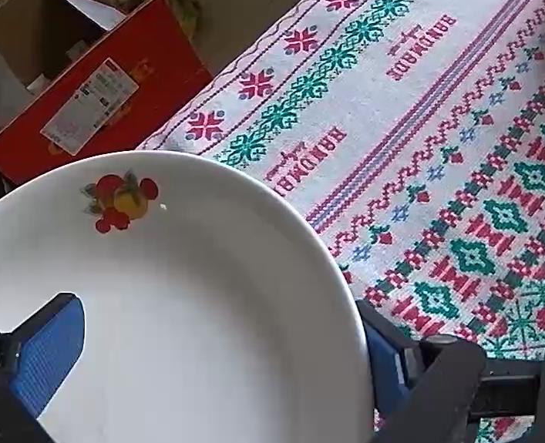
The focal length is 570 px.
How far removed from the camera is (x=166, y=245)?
0.173 meters

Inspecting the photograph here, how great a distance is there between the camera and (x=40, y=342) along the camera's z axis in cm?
10.9

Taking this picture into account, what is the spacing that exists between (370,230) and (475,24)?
0.099m

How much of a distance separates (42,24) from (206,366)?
88.6cm

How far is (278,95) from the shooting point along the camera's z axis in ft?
0.746

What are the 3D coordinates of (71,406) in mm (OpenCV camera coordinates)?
(-61, 58, 164)

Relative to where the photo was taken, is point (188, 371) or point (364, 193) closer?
point (188, 371)

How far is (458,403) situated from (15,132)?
0.679m

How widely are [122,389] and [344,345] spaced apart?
0.075 m

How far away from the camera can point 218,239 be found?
0.165 meters

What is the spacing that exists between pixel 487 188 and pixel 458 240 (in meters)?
0.021

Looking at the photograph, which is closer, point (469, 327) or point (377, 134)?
point (469, 327)

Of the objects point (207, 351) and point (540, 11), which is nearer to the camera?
point (207, 351)

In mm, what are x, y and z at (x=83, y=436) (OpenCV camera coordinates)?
(-55, 66, 159)

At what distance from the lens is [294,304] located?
0.144 m

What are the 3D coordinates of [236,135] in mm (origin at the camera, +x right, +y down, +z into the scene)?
(-14, -34, 225)

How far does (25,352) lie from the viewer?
0.103 metres

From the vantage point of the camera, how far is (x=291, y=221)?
0.145m

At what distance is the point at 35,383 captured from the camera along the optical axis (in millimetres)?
103

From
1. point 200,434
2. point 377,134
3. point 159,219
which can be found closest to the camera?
point 200,434

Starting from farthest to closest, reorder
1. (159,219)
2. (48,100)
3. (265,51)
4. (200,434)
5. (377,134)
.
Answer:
1. (48,100)
2. (265,51)
3. (377,134)
4. (159,219)
5. (200,434)

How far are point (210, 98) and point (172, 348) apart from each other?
0.119 meters

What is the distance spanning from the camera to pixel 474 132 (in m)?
0.191
